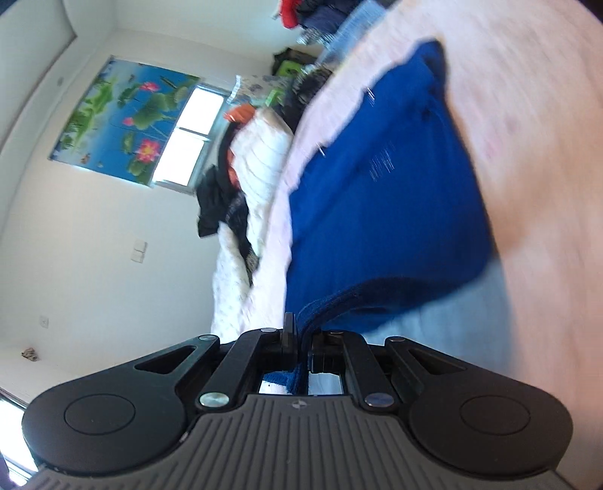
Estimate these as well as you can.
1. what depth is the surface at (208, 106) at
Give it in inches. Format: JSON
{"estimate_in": 90.6}
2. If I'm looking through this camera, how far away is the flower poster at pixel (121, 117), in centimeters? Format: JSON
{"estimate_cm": 195.2}
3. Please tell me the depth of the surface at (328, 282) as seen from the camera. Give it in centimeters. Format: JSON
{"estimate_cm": 43.0}
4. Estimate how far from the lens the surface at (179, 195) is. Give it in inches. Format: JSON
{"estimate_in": 85.0}
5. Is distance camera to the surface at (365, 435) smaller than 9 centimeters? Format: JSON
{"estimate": true}
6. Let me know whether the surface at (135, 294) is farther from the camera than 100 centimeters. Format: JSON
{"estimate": true}
